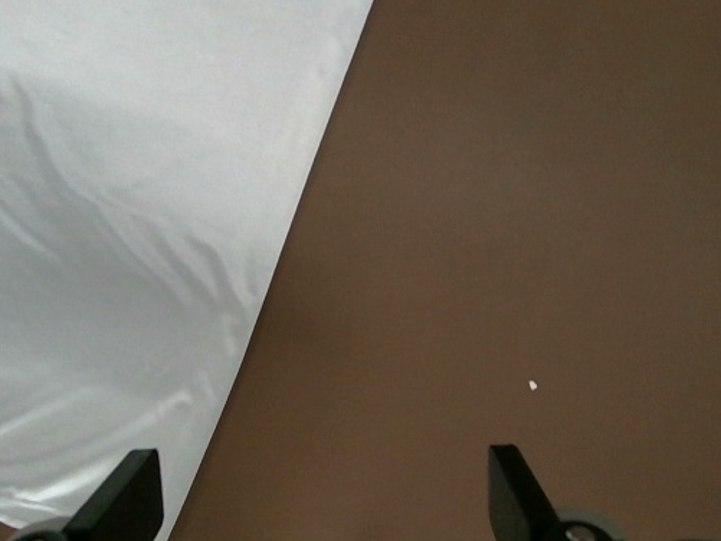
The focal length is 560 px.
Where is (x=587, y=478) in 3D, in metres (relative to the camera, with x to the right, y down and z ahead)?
(0.251, 0.229, 0.617)

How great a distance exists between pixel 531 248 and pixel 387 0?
0.29 m

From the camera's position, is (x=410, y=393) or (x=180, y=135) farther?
(x=410, y=393)

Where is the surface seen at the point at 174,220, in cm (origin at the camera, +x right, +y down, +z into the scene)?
(-19.1, -5.1, 57.1)

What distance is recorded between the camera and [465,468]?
2.012 ft

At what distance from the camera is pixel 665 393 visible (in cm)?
60.6

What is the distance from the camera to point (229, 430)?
0.60 metres

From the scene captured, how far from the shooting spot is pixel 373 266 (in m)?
0.58

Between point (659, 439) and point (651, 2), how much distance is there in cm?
46.4

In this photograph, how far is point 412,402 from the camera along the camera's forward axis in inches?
23.71

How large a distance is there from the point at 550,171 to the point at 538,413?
26.0 centimetres

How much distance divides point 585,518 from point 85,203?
0.64 meters

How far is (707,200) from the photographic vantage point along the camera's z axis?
57.9 cm

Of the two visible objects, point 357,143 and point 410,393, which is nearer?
point 357,143

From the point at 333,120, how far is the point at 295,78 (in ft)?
0.18

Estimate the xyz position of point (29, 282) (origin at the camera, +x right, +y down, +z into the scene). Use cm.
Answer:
(-34.3, 1.3, 57.6)

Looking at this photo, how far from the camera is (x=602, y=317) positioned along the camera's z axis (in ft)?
1.95

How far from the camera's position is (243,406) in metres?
0.60

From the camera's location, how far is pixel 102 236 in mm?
572

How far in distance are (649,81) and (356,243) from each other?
34.6cm
